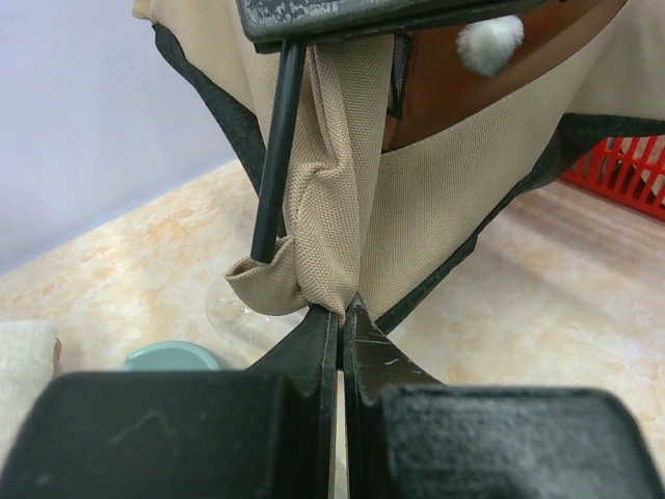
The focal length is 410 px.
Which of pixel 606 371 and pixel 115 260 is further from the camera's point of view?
pixel 115 260

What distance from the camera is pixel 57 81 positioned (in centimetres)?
52.4

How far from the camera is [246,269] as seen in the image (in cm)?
11.9

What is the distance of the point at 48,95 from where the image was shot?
524 mm

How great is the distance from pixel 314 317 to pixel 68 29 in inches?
23.45

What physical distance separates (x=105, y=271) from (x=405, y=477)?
1.983 feet

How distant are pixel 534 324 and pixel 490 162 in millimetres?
254

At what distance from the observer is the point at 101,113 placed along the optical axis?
571 mm

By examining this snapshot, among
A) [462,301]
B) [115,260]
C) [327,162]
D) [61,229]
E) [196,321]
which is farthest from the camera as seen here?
[61,229]

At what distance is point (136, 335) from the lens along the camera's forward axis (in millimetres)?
451

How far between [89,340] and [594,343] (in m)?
0.522

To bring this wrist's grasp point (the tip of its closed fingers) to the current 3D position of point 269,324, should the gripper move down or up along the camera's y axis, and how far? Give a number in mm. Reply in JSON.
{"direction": "down", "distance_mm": 58}

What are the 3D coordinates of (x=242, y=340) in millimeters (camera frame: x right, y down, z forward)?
(-98, 93, 419)

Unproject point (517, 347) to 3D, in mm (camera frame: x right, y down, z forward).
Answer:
(165, 89, 370)

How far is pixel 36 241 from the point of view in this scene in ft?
1.949

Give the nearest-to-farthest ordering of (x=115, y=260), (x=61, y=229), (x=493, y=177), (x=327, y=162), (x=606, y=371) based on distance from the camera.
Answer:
(x=327, y=162) → (x=493, y=177) → (x=606, y=371) → (x=115, y=260) → (x=61, y=229)

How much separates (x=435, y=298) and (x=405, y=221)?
0.911ft

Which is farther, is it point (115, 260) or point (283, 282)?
point (115, 260)

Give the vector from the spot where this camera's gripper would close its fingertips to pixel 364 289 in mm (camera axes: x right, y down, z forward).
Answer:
(9, -4, 3)

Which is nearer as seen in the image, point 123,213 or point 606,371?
point 606,371

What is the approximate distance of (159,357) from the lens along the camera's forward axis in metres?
0.369

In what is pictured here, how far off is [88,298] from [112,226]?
0.152 metres

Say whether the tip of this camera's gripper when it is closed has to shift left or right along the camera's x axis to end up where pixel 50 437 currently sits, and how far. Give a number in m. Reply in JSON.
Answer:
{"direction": "left", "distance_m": 0.023}

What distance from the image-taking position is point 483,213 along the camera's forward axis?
19.3 cm

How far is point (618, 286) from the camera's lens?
0.400 metres

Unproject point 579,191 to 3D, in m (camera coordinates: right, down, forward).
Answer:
(0.307, -0.074, 0.511)

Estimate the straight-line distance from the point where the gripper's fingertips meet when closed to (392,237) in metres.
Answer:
0.034
